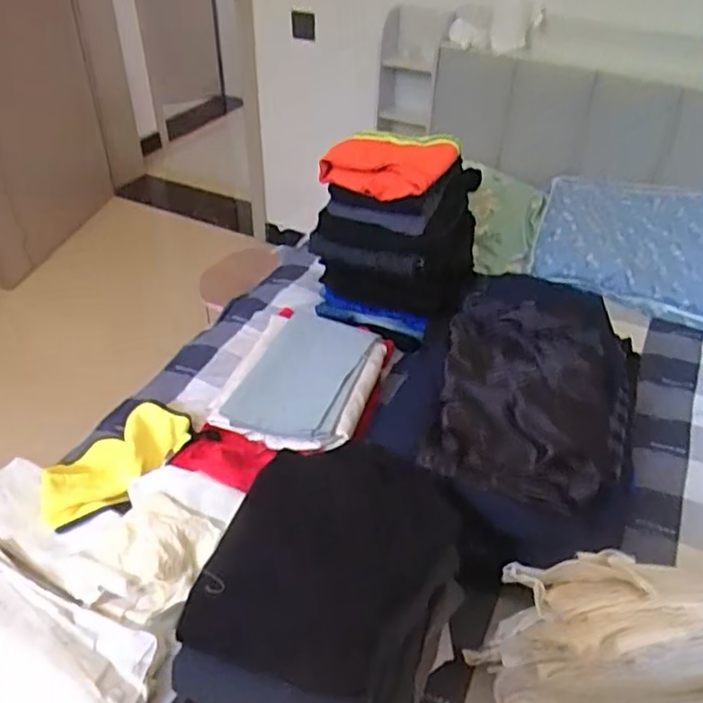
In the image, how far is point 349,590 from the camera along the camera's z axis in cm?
73.1

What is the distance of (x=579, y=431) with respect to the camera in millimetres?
975

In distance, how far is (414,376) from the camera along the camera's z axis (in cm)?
110.6

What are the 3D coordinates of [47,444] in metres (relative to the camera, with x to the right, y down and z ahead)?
(-0.957, 0.293, 2.030)

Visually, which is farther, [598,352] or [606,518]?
[598,352]

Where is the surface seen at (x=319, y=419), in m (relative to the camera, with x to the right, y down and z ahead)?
(-0.057, 0.120, 1.144)

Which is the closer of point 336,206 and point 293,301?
point 336,206

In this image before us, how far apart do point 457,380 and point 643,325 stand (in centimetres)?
67.8

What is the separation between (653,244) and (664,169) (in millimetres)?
435

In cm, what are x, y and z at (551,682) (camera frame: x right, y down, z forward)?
(23.9, 39.6, 77.2)

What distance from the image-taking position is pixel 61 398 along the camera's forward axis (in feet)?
7.012

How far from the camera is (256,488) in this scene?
903 mm

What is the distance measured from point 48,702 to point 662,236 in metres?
1.574

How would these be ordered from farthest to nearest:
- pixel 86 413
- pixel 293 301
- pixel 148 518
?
pixel 86 413, pixel 293 301, pixel 148 518

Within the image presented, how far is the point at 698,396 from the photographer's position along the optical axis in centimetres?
128.1

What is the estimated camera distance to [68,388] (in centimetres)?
216.4

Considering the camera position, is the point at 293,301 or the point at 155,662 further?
the point at 293,301

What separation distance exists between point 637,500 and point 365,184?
752 millimetres

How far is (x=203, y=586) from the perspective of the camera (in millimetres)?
772

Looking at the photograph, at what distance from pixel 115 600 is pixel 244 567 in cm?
26.1

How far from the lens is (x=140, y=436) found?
45.09 inches

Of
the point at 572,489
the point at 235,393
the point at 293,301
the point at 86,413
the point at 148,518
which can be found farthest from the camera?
the point at 86,413

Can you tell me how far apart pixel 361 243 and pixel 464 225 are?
29.6cm
